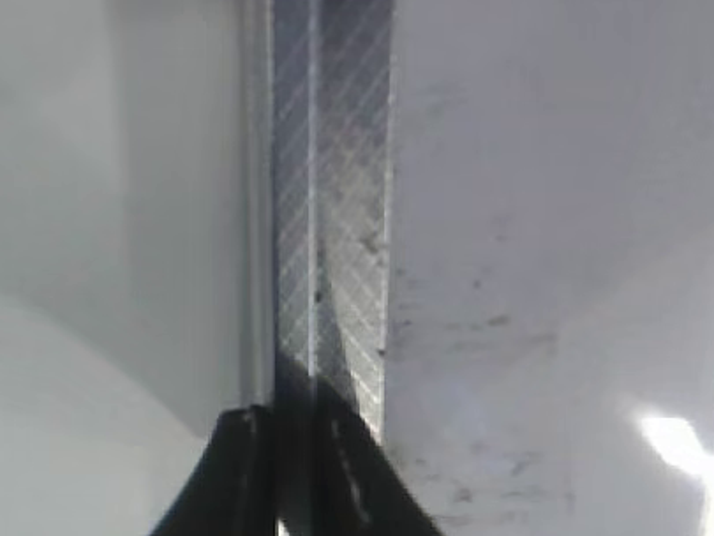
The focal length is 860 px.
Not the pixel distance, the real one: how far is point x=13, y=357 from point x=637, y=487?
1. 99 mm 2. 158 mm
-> 1. 99 mm
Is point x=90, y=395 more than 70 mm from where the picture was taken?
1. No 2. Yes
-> 2. Yes
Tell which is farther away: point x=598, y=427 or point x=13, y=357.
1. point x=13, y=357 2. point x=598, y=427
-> 2. point x=598, y=427
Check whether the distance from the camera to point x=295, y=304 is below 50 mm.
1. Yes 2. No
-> 2. No
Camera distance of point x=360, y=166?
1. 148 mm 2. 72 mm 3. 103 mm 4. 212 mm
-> 3. 103 mm
